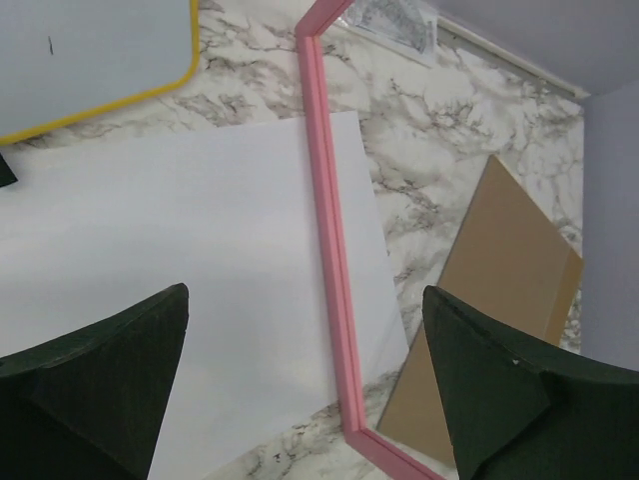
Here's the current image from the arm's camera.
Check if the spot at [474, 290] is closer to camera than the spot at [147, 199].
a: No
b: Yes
a
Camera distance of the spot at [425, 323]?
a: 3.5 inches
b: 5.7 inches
b
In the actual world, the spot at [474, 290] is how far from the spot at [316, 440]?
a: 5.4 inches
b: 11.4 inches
b
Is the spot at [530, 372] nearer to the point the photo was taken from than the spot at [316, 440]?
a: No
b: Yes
b
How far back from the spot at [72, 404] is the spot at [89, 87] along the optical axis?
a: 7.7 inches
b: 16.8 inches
a
